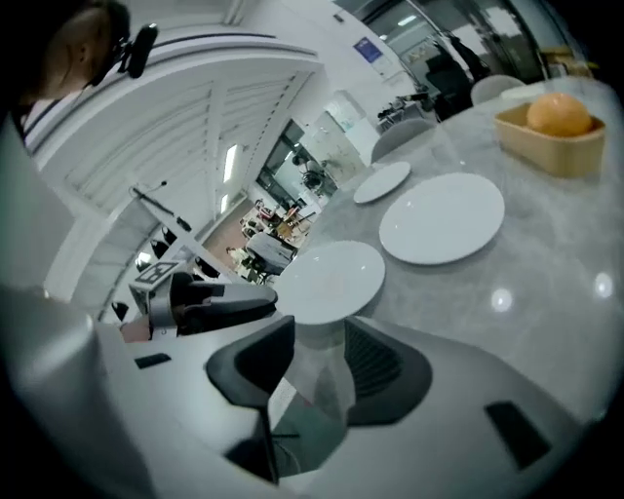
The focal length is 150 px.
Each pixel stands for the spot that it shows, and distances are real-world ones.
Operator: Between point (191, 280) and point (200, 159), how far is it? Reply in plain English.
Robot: I'd say 3237 mm.
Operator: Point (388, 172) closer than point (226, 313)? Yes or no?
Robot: No
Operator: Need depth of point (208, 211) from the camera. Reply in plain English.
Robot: Depth: 4050 mm.
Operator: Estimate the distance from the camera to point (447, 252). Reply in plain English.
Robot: I'd estimate 105 mm.
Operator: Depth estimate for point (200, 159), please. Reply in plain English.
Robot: The depth is 2057 mm.
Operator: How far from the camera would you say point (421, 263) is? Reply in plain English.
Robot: I'd estimate 118 mm.
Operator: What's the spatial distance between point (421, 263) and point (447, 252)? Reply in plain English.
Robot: ~25 mm
